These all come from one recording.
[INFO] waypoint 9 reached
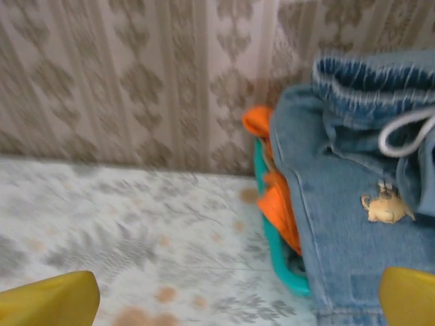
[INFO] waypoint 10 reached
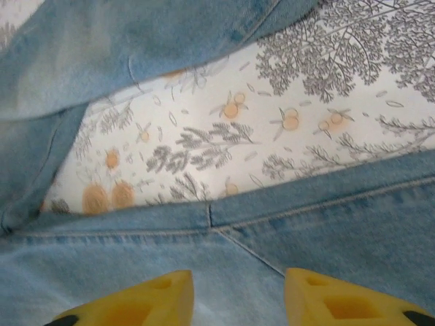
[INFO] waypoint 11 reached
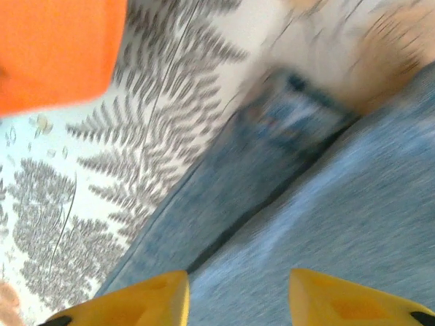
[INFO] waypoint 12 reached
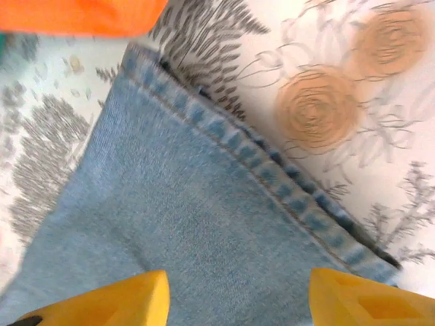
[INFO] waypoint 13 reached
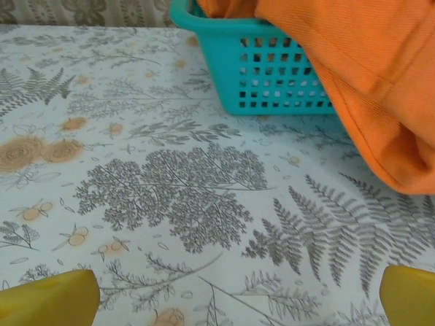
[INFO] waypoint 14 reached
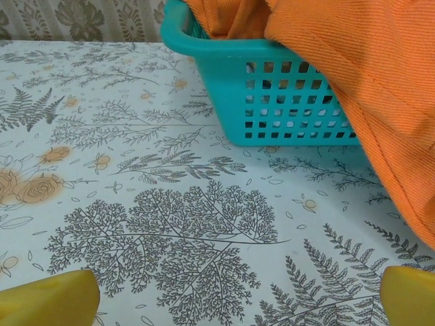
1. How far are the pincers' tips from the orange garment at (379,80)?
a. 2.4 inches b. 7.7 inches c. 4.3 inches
c.
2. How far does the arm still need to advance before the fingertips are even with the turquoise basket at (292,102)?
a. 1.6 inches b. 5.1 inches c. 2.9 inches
b.
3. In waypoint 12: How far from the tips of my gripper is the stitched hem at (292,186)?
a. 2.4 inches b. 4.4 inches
a.
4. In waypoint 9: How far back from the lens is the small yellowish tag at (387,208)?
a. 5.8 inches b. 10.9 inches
b.
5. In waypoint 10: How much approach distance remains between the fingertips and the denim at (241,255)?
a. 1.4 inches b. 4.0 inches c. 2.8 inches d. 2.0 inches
b.
